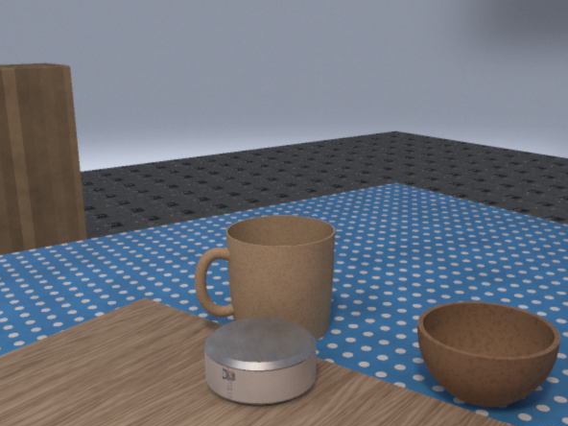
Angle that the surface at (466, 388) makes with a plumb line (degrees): 27
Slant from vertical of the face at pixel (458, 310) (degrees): 3
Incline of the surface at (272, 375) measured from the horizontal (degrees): 90
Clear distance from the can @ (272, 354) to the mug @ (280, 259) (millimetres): 11
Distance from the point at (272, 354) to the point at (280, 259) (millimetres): 89
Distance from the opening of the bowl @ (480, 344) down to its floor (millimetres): 42
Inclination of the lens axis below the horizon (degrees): 15
